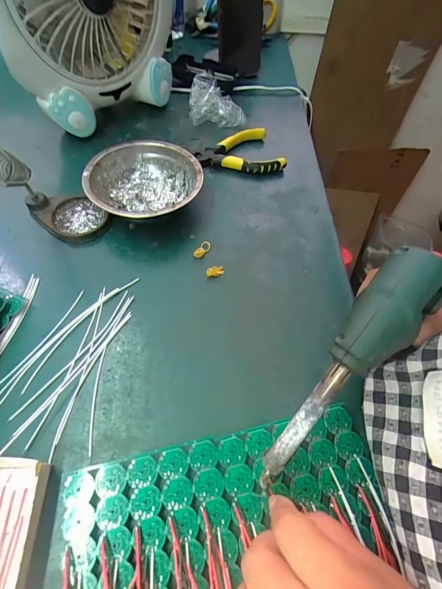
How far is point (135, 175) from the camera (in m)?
0.337
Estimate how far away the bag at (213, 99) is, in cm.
44.6
